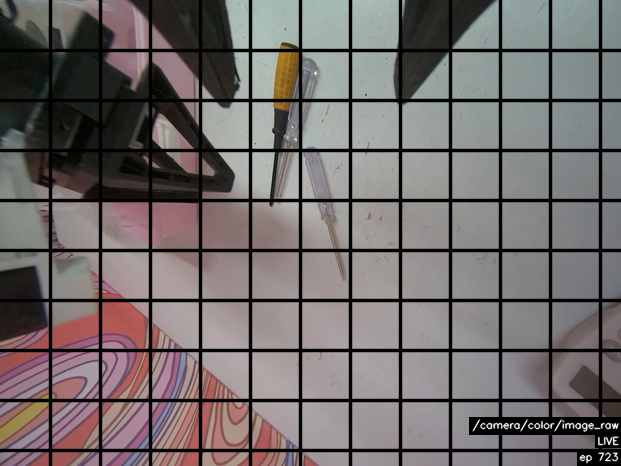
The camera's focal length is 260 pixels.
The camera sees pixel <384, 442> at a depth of 35 centimetres.
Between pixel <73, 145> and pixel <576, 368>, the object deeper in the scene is pixel <576, 368>.
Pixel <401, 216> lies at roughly 26 centimetres from the camera.
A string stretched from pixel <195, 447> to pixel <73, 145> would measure 51 centimetres.
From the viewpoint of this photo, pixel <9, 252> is 13 centimetres away.
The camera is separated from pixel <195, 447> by 45 centimetres.
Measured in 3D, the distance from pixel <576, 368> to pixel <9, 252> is 36 centimetres.
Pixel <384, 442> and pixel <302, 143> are 38 centimetres apart.
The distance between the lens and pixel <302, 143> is 29 centimetres.
